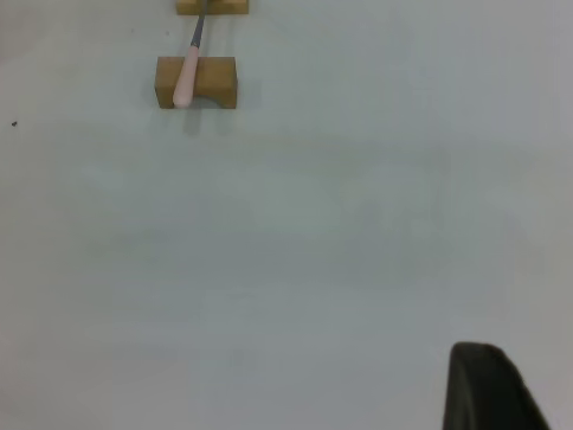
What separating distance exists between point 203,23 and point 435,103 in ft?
0.655

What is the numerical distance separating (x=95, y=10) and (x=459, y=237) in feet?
1.170

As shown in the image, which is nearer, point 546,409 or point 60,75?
point 546,409

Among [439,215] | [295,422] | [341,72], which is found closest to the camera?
[295,422]

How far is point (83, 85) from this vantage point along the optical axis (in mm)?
573

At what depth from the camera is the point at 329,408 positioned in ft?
1.505

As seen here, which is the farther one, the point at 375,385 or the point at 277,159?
the point at 277,159

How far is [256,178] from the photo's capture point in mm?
535

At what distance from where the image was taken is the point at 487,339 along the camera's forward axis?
481mm

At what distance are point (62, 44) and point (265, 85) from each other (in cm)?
17.5

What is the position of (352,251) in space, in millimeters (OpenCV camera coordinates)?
(46, 26, 509)

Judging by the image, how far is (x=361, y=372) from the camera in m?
0.469

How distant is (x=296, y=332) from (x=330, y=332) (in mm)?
23

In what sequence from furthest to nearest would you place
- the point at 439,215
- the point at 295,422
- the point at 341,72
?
the point at 341,72
the point at 439,215
the point at 295,422

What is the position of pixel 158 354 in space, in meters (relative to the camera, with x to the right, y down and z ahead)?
(-0.084, 0.092, 0.473)

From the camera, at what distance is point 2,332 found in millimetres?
479

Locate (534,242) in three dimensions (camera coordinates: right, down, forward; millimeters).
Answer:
(172, 19, 513)

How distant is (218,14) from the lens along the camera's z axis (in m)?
0.606

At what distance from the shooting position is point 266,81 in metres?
0.576

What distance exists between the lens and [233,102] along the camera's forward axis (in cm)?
55.8

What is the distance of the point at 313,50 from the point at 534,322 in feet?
0.889

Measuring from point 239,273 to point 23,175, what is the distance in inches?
7.18

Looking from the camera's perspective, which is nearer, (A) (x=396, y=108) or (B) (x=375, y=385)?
(B) (x=375, y=385)
